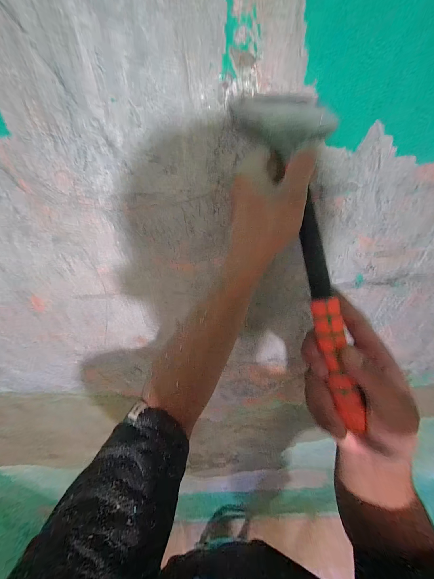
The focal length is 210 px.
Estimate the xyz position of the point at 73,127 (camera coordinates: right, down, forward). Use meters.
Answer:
(-0.153, -0.172, 0.220)

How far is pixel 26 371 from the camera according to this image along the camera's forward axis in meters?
0.470

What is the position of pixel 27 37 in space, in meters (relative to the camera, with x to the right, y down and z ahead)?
(-0.168, -0.223, 0.183)

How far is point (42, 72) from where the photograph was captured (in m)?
0.196

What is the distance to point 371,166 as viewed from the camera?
247mm

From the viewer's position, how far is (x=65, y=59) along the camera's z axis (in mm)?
191

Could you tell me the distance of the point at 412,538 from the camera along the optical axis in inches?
9.70

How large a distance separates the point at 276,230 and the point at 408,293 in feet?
0.937

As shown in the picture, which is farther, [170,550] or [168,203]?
[170,550]

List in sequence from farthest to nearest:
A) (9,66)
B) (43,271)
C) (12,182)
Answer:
(43,271)
(12,182)
(9,66)

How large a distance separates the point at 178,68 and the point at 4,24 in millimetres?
150

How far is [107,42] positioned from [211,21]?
94 millimetres

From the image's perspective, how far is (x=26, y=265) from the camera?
1.022ft

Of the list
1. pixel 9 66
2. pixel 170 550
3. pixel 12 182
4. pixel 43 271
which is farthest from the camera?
pixel 170 550

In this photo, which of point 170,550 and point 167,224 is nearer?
point 167,224

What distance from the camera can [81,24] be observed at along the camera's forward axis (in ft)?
0.590

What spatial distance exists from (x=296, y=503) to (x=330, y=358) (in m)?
1.902

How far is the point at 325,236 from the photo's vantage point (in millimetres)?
297

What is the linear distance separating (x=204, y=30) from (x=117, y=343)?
45.2 cm

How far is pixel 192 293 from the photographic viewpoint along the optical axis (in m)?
0.344

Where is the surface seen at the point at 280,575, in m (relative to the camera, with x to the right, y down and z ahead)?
(0.101, 0.460, 0.332)

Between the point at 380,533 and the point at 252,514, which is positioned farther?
the point at 252,514

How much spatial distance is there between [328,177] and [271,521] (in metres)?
2.119
